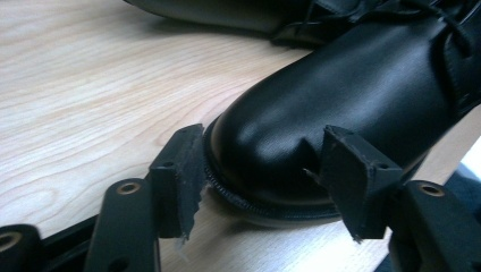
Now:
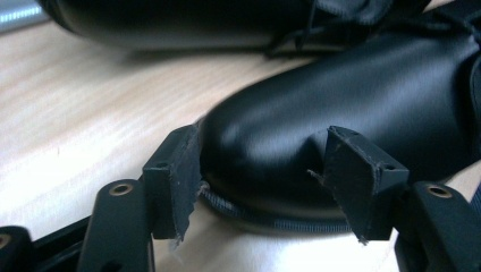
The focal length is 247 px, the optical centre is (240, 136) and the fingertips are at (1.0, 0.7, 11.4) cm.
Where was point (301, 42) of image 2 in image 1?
[299, 33]
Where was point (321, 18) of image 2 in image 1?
[318, 14]
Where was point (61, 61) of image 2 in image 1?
[98, 17]
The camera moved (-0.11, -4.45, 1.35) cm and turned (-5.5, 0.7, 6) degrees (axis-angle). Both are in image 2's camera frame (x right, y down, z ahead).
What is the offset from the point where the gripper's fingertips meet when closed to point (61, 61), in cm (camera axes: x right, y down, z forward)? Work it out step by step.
Match in image 1: (98, 17)
Lens distortion: small
Corrected for the turn = (98, 17) rotated by (5.5, -0.7, -6) degrees = (73, 2)
Parallax in y = 2 - 61 = -59 px
Pixels from centre = 2 - 136 = -134 px
Depth = (focal length * move down - pixels from centre * move ahead) / parallax = (247 * (-4.45) - (-134) * 1.35) / (-59) = (-1099.15 - (-180.9)) / (-59) = -918.25 / (-59) = 15.6 cm
Right of the camera = (x - centre x) * depth / focal length = (61 - 240) * 15.6 / 247 = -11.3 cm
Down from the camera = (y - centre y) * depth / focal length = (61 - 136) * 15.6 / 247 = -4.7 cm
Offset = (right, down, depth) - fingertips = (-11.3, -4.7, 15.6) - (1.0, 0.7, 11.4) = (-12.3, -5.4, 4.2) cm
Is that point where the fingertips would close? no
